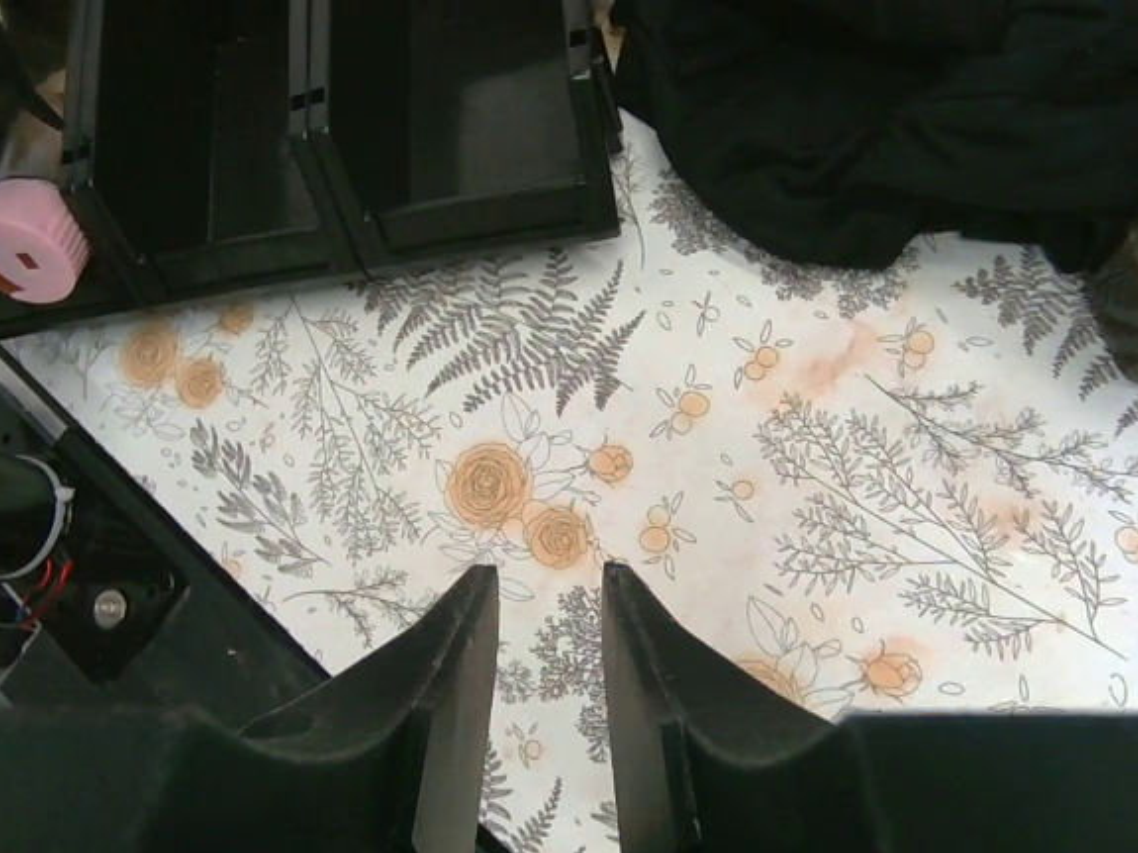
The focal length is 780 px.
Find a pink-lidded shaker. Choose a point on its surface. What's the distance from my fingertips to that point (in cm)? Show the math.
Where the fingertips would meet: pixel (547, 584), depth ≈ 14.9 cm
Pink-lidded shaker: pixel (20, 240), depth ≈ 34.0 cm
Ahead = object depth - fingertip depth = 34.0 - 14.9 = 19.1 cm
Right of the fingertips ≈ -23.5 cm
Down from the fingertips ≈ -12.7 cm
Total distance = √(ahead² + right² + down²) = √(19.1² + (-23.5)² + (-12.7)²) = 32.8 cm
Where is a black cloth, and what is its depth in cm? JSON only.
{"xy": [911, 119], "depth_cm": 27.5}
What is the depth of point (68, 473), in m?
0.41
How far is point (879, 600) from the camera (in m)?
0.30
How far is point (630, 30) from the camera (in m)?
0.35
